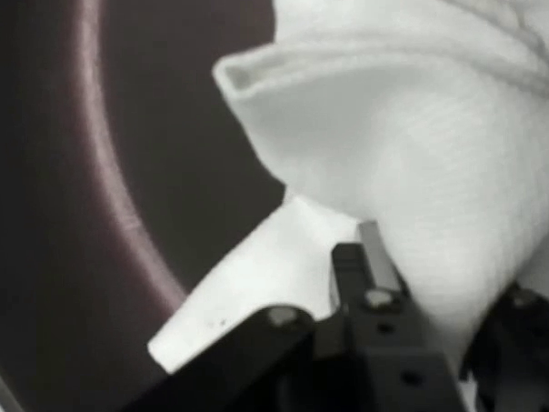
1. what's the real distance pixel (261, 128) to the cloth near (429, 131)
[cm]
4.1 cm.
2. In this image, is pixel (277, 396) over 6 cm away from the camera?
Yes.
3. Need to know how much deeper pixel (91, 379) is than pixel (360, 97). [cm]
8.2 cm.
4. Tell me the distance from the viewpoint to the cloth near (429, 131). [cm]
13.7 cm.
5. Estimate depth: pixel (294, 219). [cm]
17.9 cm.
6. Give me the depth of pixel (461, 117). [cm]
13.2 cm.
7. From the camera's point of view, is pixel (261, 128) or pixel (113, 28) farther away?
Pixel (113, 28).
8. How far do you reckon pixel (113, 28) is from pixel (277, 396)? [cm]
15.9 cm.
